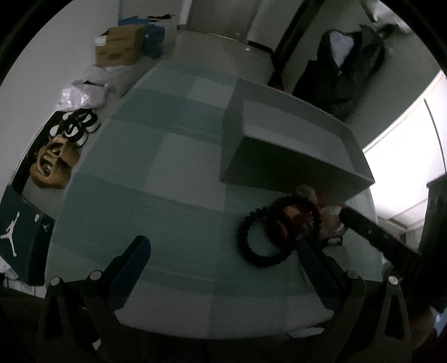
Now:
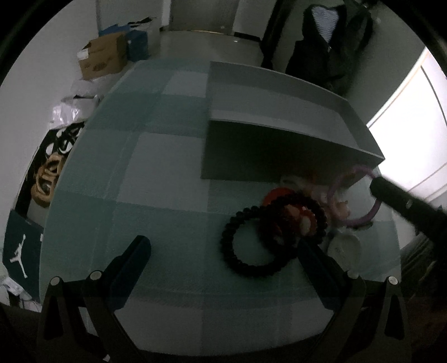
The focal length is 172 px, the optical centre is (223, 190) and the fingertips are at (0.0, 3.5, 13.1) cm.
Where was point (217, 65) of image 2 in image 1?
[244, 82]
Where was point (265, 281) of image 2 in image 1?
[269, 273]
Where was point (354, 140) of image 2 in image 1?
[351, 163]
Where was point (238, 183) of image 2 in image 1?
[251, 188]
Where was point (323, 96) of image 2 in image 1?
[330, 122]
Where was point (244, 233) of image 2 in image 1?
[255, 230]
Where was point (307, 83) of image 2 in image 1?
[318, 110]
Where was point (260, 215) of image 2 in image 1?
[269, 216]
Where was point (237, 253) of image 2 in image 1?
[251, 246]
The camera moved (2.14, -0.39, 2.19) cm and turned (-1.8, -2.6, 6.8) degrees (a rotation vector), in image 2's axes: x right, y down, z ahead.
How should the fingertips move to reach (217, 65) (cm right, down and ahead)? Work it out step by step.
Match in image 1: (244, 82)
Lens distortion: too large to triangulate
Estimated depth: about 13.1 cm
Right of the camera: about -0.5 cm
Down from the camera: about -11.8 cm
From the fingertips = (right, down, depth) - fingertips = (-0.5, -11.8, 13.1) - (0.0, 3.5, 13.1) = (-0.5, -15.3, 0.0) cm
Is that point where the fingertips would close? no
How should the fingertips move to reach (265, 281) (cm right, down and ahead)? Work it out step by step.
Match in image 1: (269, 273)
Lens distortion: noticeable, but triangulation still works here
With the camera's turn undone = (269, 273) rotated by (1.8, 2.6, -6.8) degrees = (286, 261)
Disparity in x = 286 - 265 = 21 px
Pixels from centre = 286 - 223 = 63 px
Depth = (focal length * move right - pixels from centre * move ahead) / disparity = (172 * 2.14 - 63 * 2.19) / 21 = (368.08 - 137.97) / 21 = 230.11 / 21 = 11.0 cm
Right of the camera: about 3.1 cm
Down from the camera: about 6.6 cm
From the fingertips = (right, down, depth) - fingertips = (3.1, 6.6, 11.0) - (0.0, 3.5, 13.1) = (3.1, 3.1, -2.1) cm
Is that point where the fingertips would close? no
